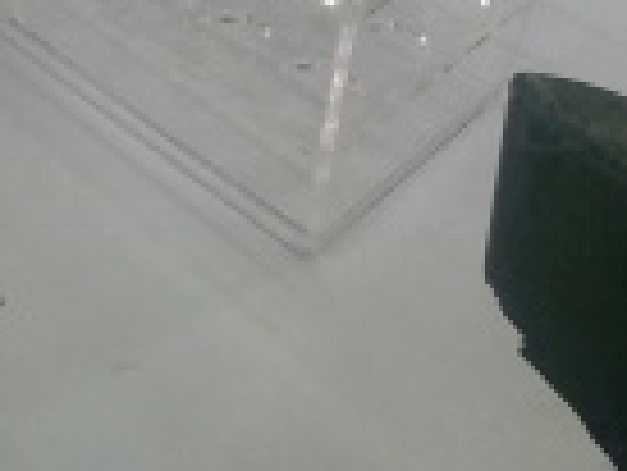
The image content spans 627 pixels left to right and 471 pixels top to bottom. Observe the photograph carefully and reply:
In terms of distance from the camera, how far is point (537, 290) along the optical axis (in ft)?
0.33

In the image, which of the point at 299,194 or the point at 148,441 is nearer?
the point at 148,441

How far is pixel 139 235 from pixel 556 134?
5.83 inches

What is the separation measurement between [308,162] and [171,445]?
0.07 meters

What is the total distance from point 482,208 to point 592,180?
15.8 cm

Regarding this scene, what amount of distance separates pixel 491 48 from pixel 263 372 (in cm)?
11.9

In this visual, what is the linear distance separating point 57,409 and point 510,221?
125 millimetres

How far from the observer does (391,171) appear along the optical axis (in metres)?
0.24

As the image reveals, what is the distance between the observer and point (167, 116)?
25.1 cm

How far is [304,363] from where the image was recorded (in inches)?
8.47

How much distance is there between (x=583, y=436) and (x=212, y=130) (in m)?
0.10

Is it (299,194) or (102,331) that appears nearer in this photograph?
(102,331)

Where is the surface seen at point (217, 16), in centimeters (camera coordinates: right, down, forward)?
(-2.1, -4.8, 21.4)

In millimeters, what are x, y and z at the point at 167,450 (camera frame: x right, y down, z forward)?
(-29, 42, 198)

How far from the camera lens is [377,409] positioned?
21.0 centimetres

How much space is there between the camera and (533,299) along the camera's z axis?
0.10m

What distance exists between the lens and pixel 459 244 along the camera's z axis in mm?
241

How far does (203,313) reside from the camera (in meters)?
0.22

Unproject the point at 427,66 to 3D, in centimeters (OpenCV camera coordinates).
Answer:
(2.5, -3.8, 23.0)

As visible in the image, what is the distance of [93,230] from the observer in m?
0.23
